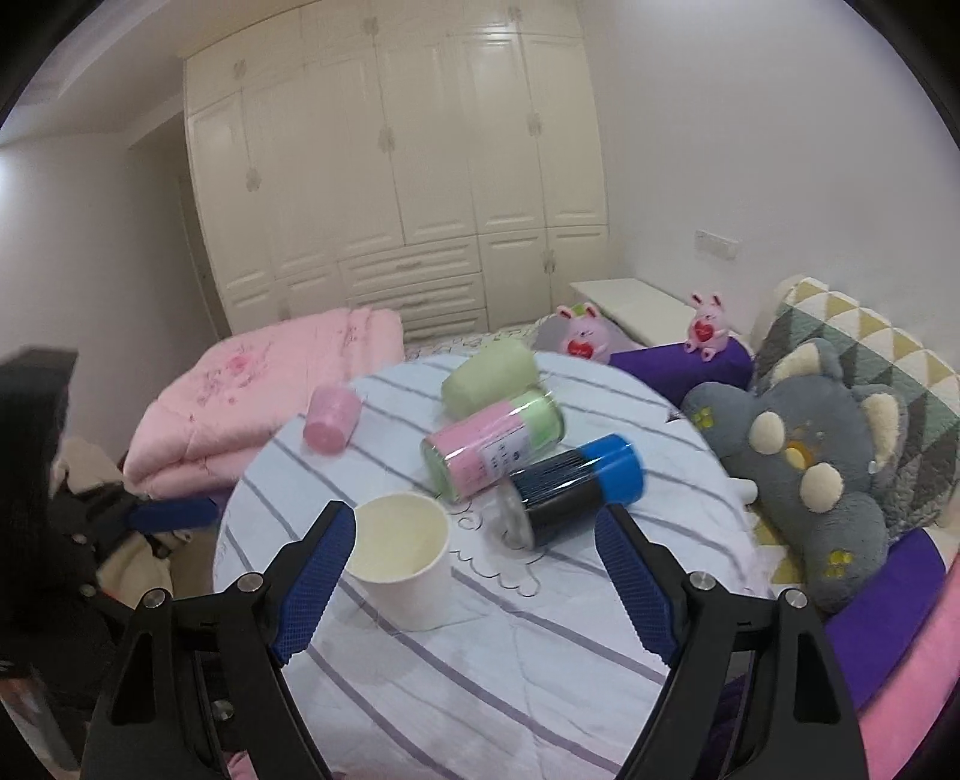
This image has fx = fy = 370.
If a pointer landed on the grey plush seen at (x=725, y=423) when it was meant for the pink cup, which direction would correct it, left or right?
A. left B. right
A.
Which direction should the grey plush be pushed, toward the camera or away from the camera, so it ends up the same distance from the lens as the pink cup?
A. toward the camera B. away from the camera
A.
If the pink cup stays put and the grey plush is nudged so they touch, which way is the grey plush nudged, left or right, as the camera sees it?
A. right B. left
B.
